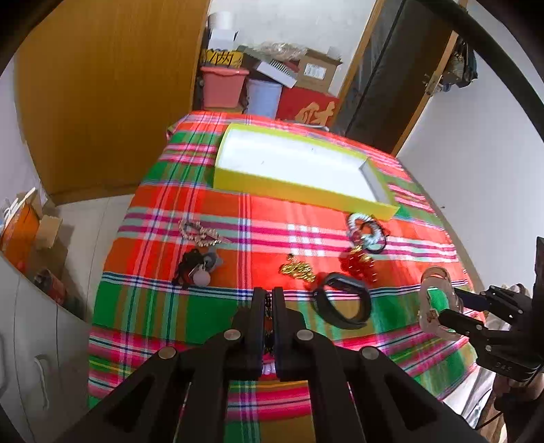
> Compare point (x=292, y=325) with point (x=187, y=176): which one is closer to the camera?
point (x=292, y=325)
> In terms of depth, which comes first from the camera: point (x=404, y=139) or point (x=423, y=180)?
point (x=404, y=139)
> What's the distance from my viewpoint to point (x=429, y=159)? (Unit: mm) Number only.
1526
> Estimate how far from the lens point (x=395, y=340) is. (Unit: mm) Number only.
178
